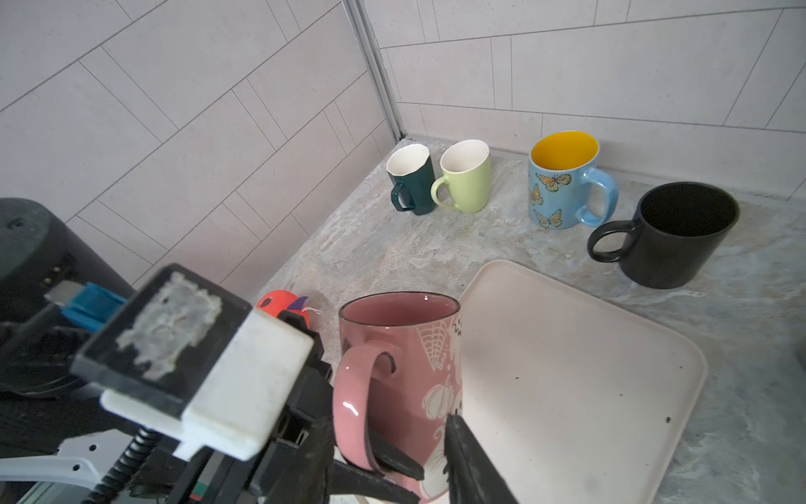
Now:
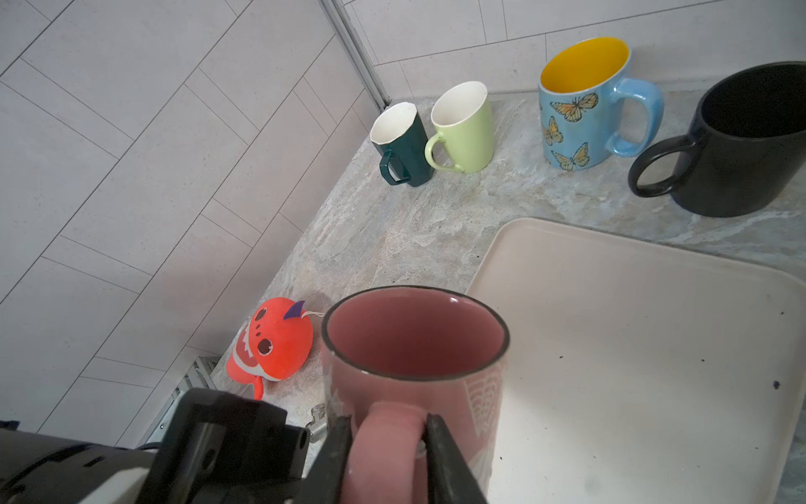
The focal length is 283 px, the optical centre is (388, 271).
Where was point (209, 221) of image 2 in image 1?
[228, 210]
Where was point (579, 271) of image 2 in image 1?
[541, 311]
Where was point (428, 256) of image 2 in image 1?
[421, 277]
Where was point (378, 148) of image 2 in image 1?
[391, 177]
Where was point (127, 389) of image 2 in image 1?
hidden
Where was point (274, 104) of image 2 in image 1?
[304, 119]
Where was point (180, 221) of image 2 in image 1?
[203, 206]
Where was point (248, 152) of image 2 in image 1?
[274, 156]
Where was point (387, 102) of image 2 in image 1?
[403, 134]
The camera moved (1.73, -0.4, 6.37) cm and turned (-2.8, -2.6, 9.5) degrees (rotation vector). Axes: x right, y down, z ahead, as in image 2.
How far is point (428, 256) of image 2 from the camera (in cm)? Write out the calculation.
Same point in image 1: (421, 277)
Lens distortion: small
Without the rotation = (421, 277) rotated by (2.8, 2.6, -9.5) degrees = (433, 257)
Shift in x = 433 - 428 = 5 px, too small to triangulate
Depth by eye: about 44.5 cm
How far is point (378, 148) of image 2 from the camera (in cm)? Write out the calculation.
Same point in image 1: (391, 177)
Lens distortion: small
Without the rotation = (391, 177) rotated by (2.8, 2.6, -9.5) degrees = (387, 161)
Shift in y = 161 - 148 = 13 px
Pixels from centre = 161 - 271 = -110 px
Depth = (focal length * move down - pixels from centre * move ahead) / shift = (283 * (-0.4) - (-110) * 6.37) / 13 = (-113.2 - (-700.7)) / 13 = 587.5 / 13 = 45.2 cm
